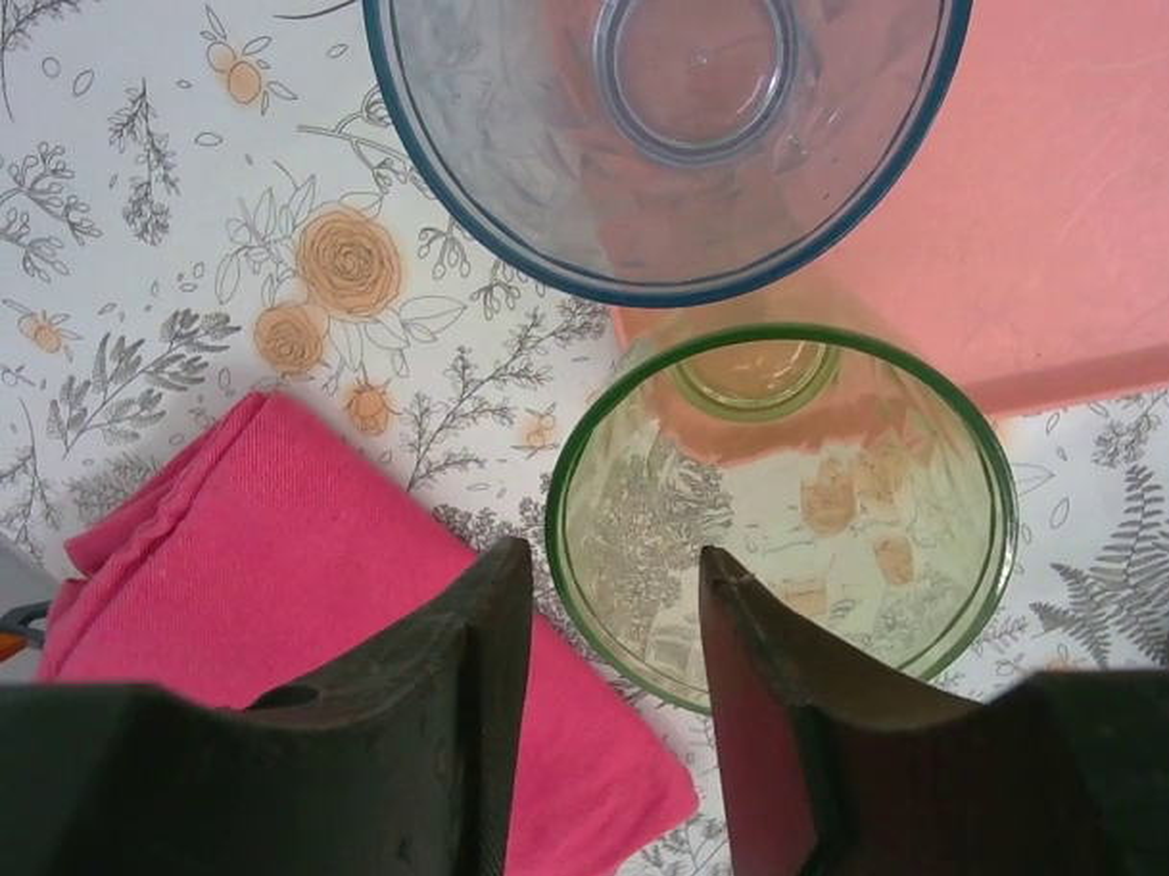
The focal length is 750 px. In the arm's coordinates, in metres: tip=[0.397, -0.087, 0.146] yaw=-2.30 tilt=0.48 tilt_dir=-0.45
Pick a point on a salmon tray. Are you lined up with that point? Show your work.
Salmon tray: at (1114, 173)
Where the gripper would land: (613, 555)
Gap right in the image ≈ 0.133 m
Gap up in the image ≈ 0.066 m
Image right, in the arm's axes = (cos(yaw), sin(yaw)) = (cos(-2.30), sin(-2.30)) = (-0.666, -0.746)
Image up, in the arm's axes = (-sin(yaw), cos(yaw)) = (0.746, -0.666)
Move = gap right · image right + gap up · image up = 0.133 · (-0.666, -0.746) + 0.066 · (0.746, -0.666) = (-0.039, -0.143) m
New position = tip + move = (0.397, -0.087) + (-0.039, -0.143) = (0.358, -0.230) m
Length of the move = √((-0.039)² + (-0.143)²) = 0.148 m
Lined up (within 0.02 m)? 0.148 ≥ 0.02, so no
